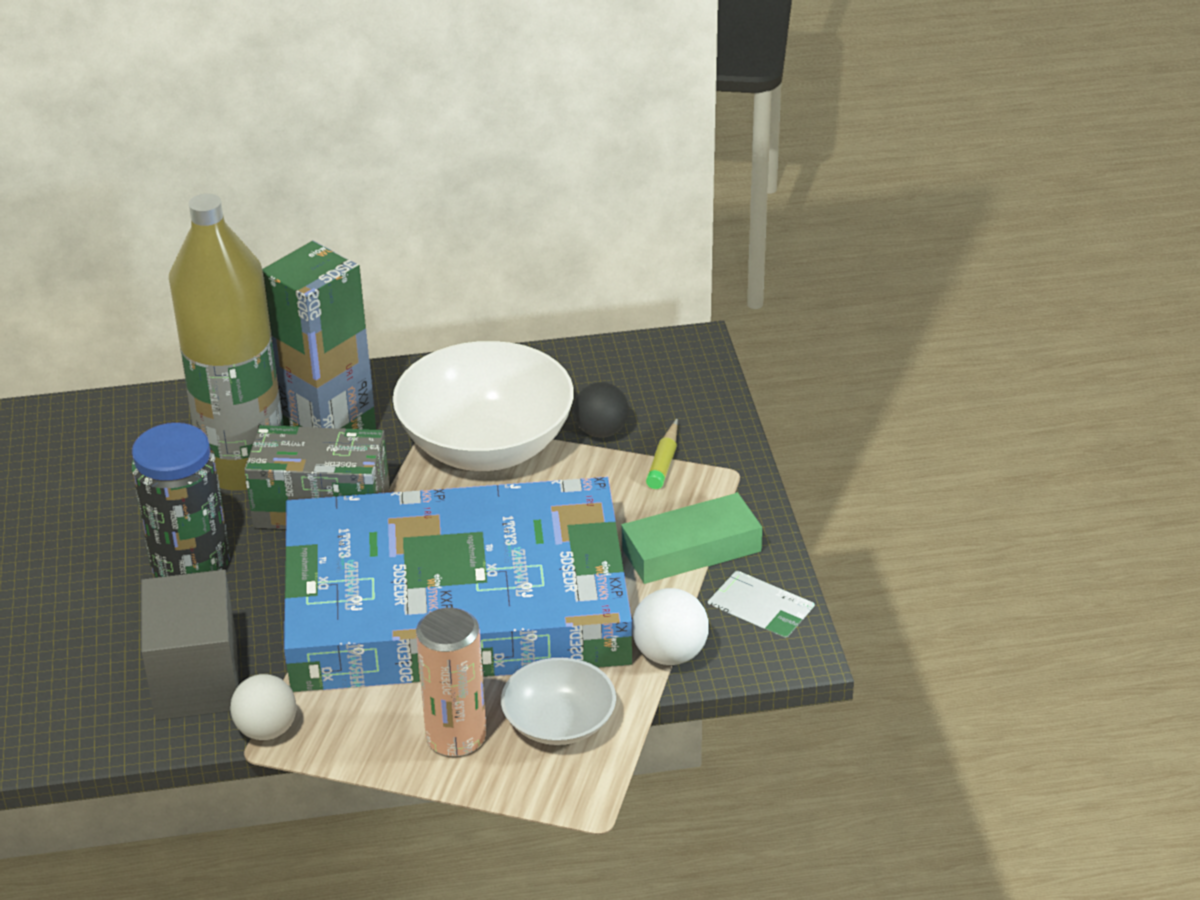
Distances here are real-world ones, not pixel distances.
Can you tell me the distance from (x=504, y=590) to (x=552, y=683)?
0.318 ft

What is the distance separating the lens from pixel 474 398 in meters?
2.287

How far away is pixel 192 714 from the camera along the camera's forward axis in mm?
1958

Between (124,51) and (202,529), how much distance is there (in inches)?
20.56

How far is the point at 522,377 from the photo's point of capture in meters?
2.281

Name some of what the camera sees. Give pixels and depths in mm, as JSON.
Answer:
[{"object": "block", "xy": [691, 538], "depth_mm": 2087}, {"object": "box", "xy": [311, 468], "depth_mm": 2107}]

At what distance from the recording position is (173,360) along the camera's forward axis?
247.6cm

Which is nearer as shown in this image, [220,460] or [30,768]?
[30,768]

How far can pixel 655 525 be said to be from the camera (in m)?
2.102

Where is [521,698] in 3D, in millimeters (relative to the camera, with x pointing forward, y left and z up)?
(1951, 69, -220)

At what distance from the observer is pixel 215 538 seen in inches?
81.53

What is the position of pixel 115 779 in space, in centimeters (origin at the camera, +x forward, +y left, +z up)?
(191.0, 41.9, -28.5)

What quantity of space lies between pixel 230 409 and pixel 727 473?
1.623 feet

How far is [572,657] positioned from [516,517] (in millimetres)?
162

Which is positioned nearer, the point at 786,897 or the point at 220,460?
the point at 220,460

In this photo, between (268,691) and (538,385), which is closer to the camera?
(268,691)

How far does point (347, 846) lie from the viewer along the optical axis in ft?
9.624

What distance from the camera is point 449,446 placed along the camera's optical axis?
2148 millimetres
